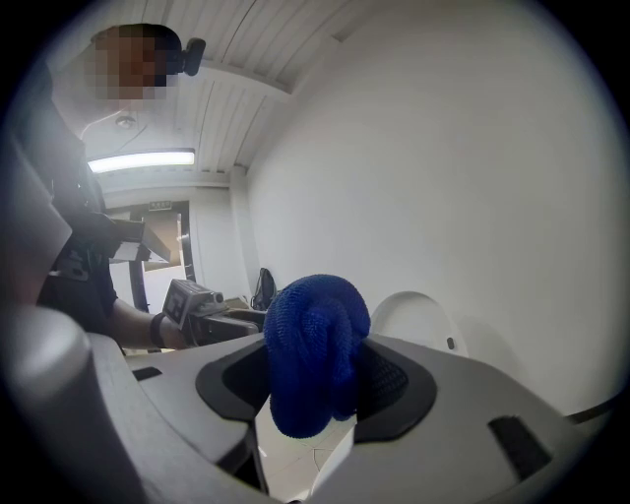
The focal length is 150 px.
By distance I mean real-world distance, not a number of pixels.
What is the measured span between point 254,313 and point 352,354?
0.804 feet

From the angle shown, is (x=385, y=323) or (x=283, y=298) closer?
(x=283, y=298)

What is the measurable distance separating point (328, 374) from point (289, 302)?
4.6 cm

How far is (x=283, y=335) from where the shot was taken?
0.071 metres

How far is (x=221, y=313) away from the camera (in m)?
0.227

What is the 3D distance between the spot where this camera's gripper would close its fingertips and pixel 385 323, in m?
0.502

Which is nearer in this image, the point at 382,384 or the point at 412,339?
the point at 382,384

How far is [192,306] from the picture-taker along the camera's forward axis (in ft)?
0.616

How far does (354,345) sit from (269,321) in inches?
2.02

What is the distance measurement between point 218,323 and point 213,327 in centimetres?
1.3

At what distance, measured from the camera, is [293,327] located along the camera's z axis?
0.073 m

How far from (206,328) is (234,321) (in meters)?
0.050

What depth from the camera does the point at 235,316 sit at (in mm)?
252

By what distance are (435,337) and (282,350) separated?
52.6 cm

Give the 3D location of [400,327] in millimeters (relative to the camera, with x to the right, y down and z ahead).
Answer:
(290, 262, 442)

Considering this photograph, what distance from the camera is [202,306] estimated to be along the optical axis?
20.4 cm

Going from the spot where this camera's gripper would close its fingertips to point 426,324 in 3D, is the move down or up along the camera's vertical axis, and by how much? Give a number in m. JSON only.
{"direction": "down", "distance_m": 0.178}

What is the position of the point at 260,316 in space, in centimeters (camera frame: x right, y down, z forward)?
(-10.6, 12.4, 26.0)

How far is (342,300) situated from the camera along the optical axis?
8.3 centimetres

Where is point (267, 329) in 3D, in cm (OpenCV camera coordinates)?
(-2.8, 4.4, 7.7)

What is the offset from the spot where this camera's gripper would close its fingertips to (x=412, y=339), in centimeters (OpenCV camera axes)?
(33.0, 24.0, 29.6)

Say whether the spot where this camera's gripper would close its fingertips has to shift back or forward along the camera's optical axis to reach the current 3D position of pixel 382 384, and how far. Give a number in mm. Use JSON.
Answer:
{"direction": "back", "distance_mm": 50}

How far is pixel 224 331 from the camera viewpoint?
0.174 m

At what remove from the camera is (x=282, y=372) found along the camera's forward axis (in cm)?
6.7
